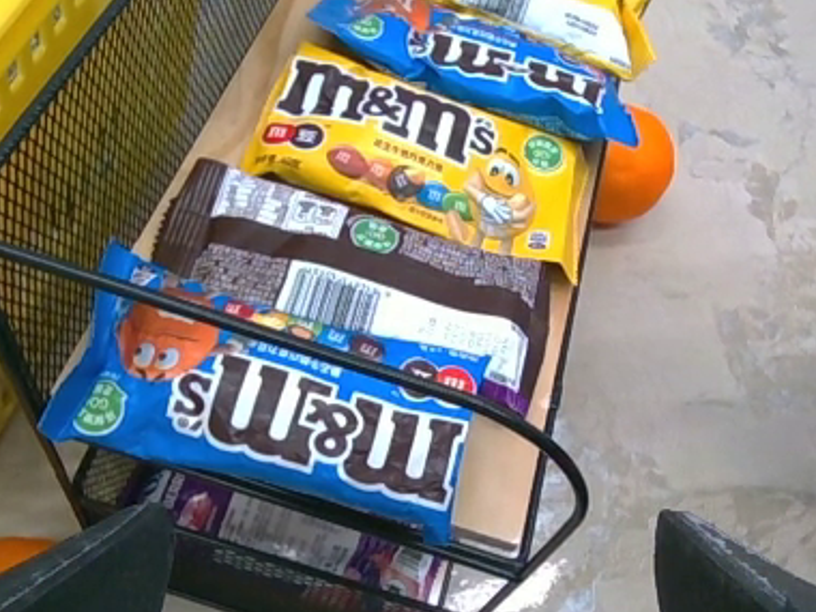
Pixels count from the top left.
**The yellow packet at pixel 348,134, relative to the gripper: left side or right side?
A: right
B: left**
B

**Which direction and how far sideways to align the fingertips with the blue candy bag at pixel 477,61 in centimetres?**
1.8 cm right

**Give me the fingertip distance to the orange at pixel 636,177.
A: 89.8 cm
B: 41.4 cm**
B

